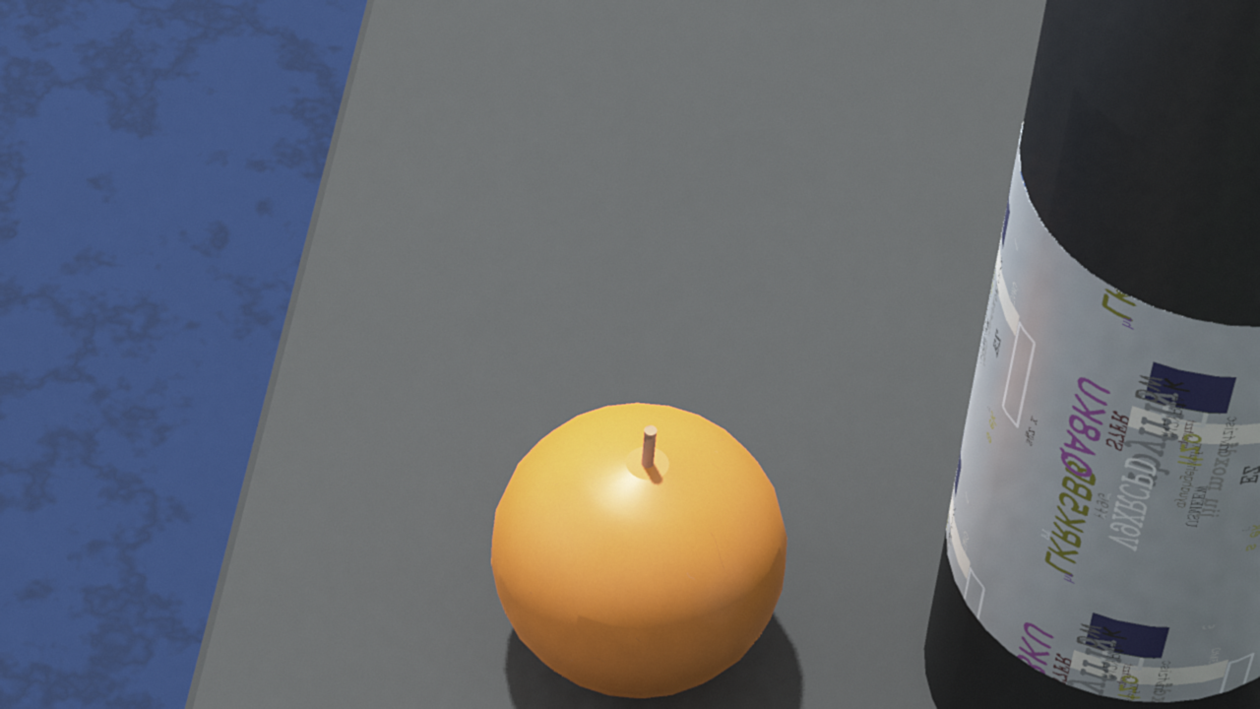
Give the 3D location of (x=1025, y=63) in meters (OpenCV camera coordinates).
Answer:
(0.095, -0.070, 0.927)

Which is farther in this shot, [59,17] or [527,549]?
[59,17]

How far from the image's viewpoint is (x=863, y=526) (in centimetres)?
82.9

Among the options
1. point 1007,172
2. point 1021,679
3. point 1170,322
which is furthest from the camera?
point 1007,172

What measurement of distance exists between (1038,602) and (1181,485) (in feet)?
0.168

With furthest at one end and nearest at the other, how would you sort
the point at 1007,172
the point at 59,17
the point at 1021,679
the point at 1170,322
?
1. the point at 59,17
2. the point at 1007,172
3. the point at 1021,679
4. the point at 1170,322

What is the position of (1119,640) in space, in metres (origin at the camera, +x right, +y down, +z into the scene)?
(0.094, 0.055, 0.739)

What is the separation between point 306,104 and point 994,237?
0.918 meters

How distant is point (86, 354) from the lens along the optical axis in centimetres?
166.3

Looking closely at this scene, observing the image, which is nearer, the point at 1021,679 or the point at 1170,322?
the point at 1170,322

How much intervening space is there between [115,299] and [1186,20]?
3.594 ft

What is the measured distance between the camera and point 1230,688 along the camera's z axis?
755 millimetres

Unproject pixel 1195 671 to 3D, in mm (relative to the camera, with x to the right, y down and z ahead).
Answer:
(110, 61, 746)

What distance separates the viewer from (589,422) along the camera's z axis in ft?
2.548

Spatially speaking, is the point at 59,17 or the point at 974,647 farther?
the point at 59,17

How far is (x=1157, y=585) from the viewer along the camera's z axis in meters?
0.725

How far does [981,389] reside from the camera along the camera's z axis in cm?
73.4

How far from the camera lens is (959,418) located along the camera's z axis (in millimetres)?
851

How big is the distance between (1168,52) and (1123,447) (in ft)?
0.294

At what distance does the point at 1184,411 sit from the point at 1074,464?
3.0cm

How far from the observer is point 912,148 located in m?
0.906

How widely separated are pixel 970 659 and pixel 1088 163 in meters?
0.146

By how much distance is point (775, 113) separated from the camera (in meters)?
0.911
